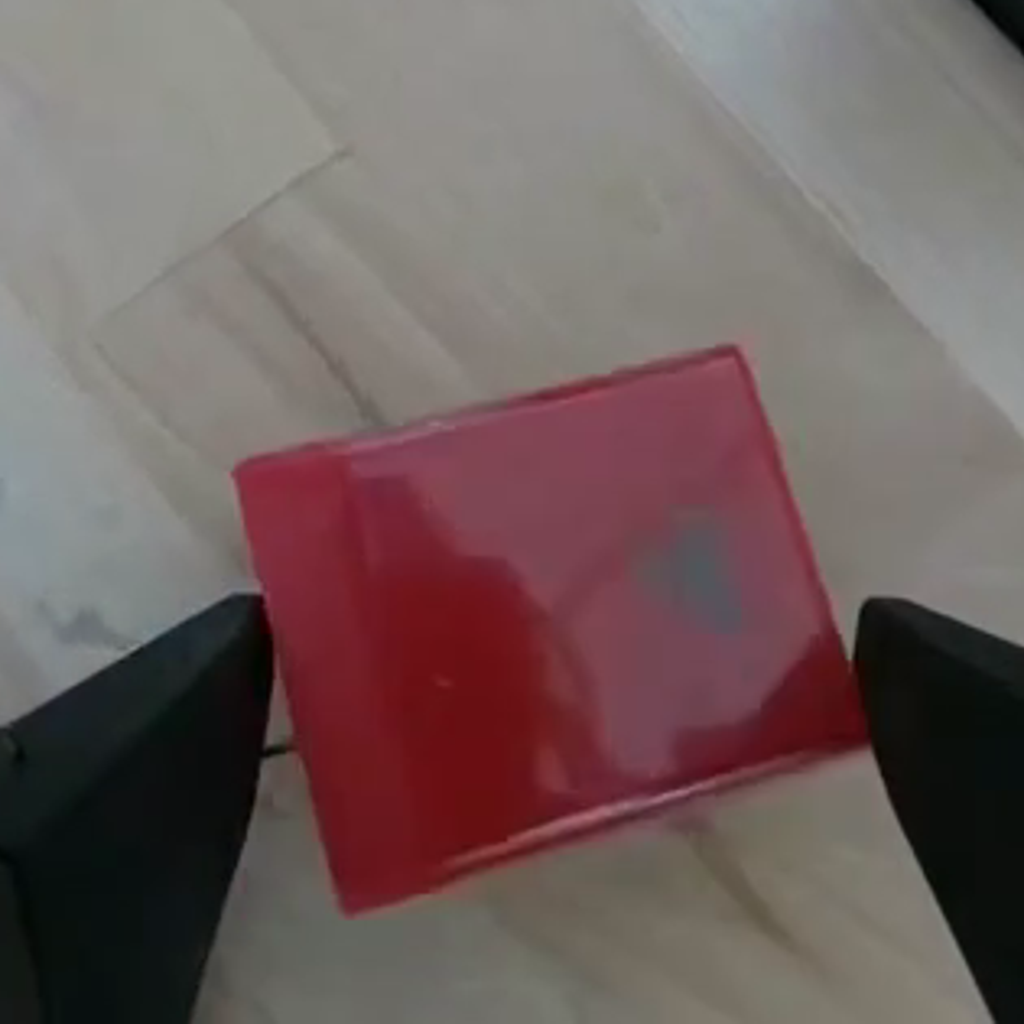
Quick check: width of the red block? No need to be exact.
2in
Camera distance of the red block? No need to be exact.
4in
